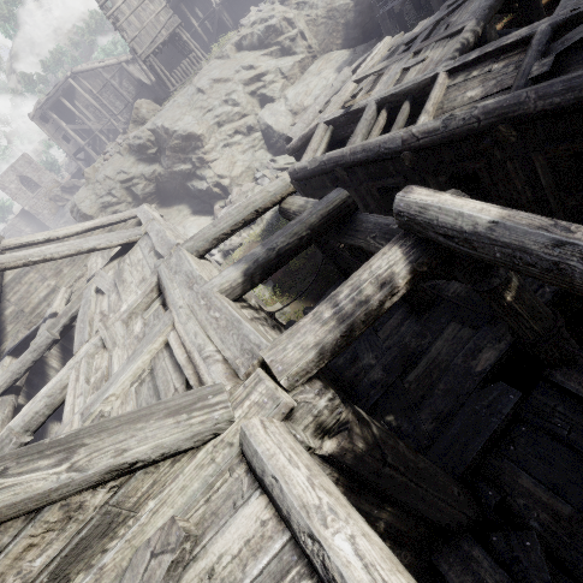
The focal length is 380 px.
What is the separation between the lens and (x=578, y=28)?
22.3 ft

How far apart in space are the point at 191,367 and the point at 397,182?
749 centimetres

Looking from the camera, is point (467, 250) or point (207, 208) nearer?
point (467, 250)

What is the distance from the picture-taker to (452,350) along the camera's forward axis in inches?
228

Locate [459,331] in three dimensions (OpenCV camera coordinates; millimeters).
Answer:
(2556, 604, 5916)

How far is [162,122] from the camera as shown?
21.6 meters

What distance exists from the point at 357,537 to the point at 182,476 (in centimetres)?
143

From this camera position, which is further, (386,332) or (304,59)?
(304,59)

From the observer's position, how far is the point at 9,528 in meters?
2.53

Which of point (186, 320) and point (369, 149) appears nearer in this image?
point (186, 320)

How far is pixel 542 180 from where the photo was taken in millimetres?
7408

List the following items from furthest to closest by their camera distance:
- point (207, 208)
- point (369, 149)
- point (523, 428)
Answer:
point (207, 208), point (369, 149), point (523, 428)

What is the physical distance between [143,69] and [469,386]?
41.7 metres

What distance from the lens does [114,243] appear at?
35.0 ft

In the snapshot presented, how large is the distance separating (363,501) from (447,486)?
3.18 ft

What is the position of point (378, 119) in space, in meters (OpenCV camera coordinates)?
(2.37, -4.72, 10.65)

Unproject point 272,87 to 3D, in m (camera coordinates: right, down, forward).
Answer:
(-1.14, -11.94, 22.50)

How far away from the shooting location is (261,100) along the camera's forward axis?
22.7 m

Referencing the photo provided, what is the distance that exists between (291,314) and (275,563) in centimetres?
1078

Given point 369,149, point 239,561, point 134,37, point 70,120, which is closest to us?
point 239,561

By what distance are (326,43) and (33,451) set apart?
28204mm

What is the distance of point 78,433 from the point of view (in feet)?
8.93

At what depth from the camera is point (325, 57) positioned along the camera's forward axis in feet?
79.2
